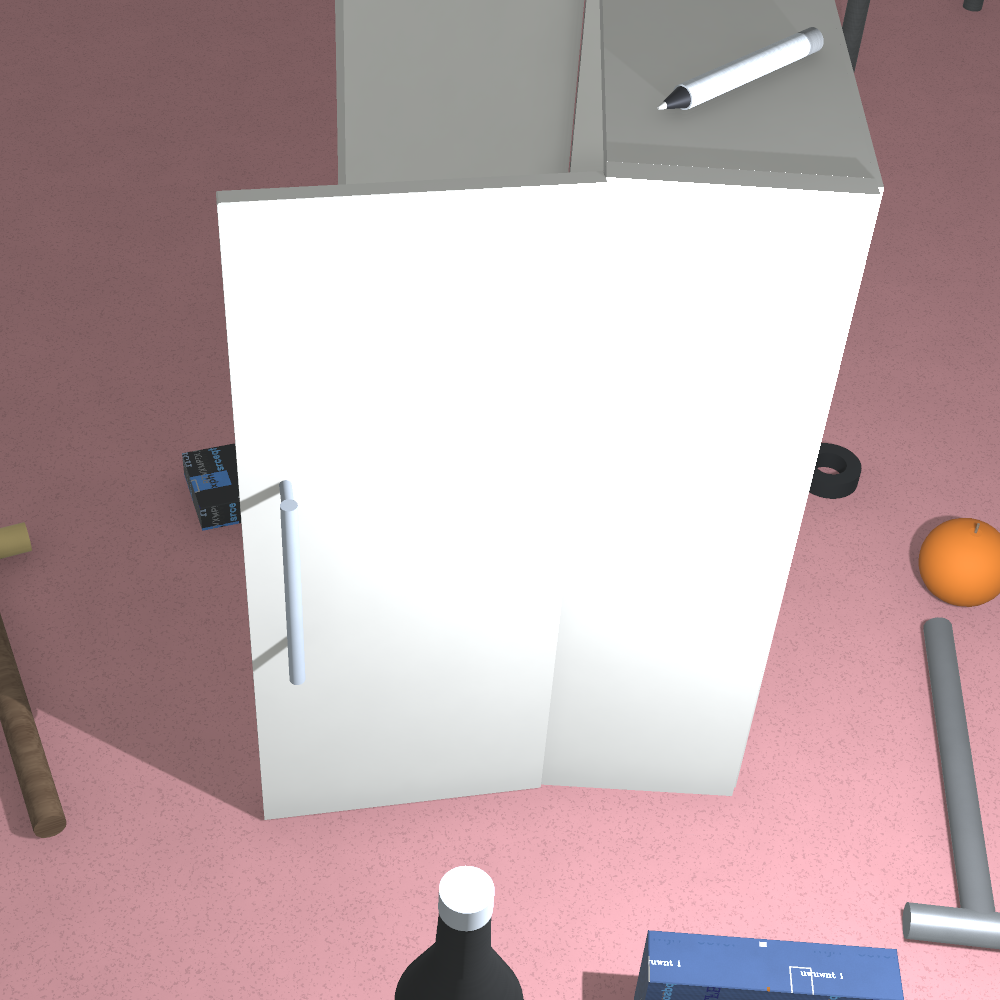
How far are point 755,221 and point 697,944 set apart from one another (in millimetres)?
488

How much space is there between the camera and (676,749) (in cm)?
125.6

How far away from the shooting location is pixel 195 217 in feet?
6.11

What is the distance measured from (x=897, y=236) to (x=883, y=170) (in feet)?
0.49

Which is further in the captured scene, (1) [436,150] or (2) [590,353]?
(1) [436,150]

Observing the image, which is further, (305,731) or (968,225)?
(968,225)

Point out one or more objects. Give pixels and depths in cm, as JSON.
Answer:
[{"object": "hammer", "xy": [961, 812], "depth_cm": 126.4}]

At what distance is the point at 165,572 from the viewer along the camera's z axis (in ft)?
4.73

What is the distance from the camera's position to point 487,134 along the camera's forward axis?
4.430 ft

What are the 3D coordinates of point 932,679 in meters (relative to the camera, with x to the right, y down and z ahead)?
(0.369, 0.153, 1.375)

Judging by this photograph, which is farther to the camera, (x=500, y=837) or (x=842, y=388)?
(x=842, y=388)

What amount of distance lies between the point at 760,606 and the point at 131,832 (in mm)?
510

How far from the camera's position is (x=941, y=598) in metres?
1.45

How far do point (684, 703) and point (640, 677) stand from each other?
0.148ft

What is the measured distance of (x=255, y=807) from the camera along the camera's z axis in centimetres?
126.1

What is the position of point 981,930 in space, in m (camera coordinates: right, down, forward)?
(0.354, 0.317, 1.186)

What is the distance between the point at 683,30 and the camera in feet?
3.45

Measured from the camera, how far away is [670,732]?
1242 millimetres
